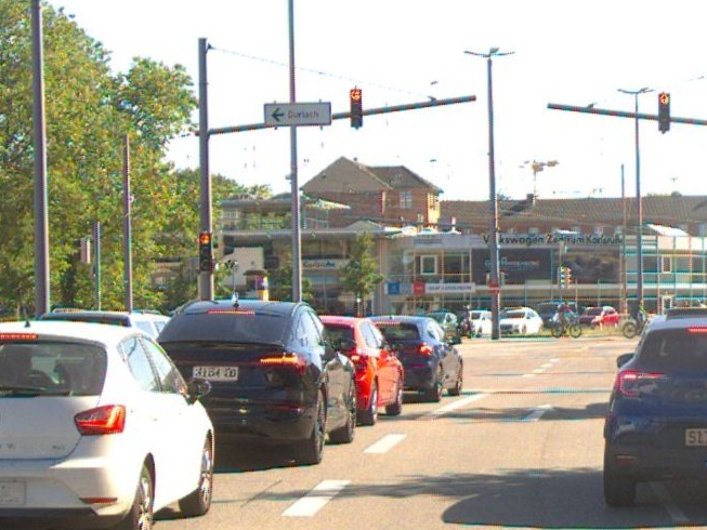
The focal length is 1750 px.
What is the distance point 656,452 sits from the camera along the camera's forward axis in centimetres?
1360

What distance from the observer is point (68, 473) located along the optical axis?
1060 cm

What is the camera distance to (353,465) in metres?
17.8

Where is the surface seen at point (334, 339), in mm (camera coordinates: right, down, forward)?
(-216, 814, 20136)

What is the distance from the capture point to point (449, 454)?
19.2 meters

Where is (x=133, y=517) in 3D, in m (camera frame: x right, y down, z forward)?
(-1.35, 1.48, 10.86)

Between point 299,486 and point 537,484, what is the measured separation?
7.54 ft

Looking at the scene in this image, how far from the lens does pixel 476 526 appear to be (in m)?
12.8

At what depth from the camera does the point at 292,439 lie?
17903 mm

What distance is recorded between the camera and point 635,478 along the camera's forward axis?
14020 millimetres

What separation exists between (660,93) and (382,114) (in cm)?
623

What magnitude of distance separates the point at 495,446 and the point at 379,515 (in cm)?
687

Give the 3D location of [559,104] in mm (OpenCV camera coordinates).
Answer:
(4619, -3437, 39094)

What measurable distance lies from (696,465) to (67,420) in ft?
17.1

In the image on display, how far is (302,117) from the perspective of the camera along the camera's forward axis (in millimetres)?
39267

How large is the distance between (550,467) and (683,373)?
4.39m

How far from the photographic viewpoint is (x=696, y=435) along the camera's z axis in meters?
13.6

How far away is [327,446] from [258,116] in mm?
21663
